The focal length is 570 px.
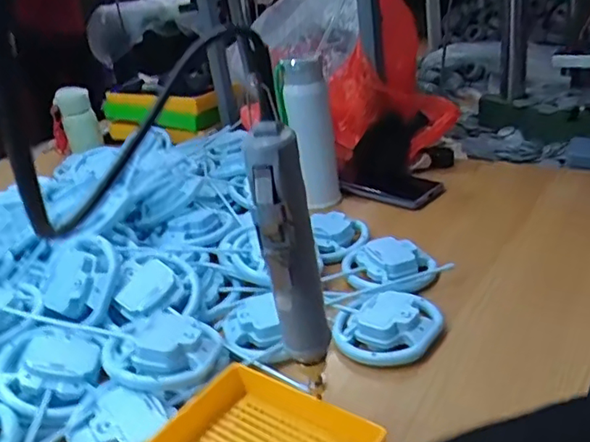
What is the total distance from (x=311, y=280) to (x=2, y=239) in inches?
18.78

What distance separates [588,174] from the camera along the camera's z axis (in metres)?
0.937

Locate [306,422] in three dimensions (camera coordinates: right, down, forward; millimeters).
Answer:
(9, 160, 452)

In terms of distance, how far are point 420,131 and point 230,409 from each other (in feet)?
2.164

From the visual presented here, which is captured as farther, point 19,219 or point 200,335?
point 19,219

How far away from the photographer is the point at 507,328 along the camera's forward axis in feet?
2.132

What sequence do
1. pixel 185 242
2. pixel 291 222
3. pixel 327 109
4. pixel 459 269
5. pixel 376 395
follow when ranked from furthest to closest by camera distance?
pixel 327 109, pixel 185 242, pixel 459 269, pixel 376 395, pixel 291 222

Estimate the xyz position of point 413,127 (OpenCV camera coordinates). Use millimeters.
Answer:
(205, -161, 990)

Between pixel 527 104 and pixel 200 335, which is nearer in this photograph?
pixel 200 335

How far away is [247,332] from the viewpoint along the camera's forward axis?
0.572 m

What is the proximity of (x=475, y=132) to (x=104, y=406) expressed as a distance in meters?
0.984

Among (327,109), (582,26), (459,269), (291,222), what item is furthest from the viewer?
(582,26)

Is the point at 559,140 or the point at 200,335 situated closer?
the point at 200,335

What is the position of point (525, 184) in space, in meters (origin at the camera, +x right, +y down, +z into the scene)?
(0.361, -0.057, 0.898)

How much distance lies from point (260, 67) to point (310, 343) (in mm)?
183

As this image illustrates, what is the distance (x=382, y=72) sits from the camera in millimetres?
935

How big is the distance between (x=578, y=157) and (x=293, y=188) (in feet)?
2.837

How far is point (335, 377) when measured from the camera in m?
0.536

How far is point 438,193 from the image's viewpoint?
87.9cm

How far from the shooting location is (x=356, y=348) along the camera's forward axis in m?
0.540

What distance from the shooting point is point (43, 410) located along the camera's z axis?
18.80 inches

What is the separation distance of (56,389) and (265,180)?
12.45 inches

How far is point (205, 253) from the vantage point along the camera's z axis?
68.1 cm
